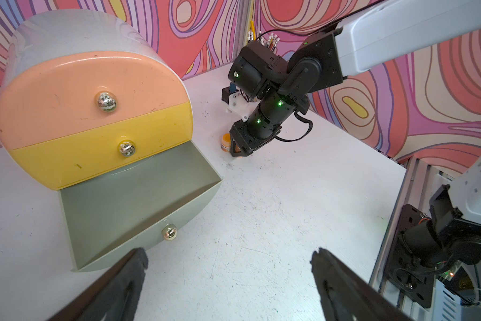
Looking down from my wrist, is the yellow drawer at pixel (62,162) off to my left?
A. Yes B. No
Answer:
A.
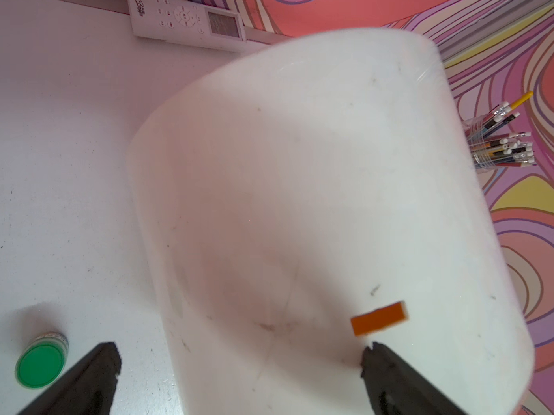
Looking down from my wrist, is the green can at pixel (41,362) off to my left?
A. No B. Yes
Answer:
B.
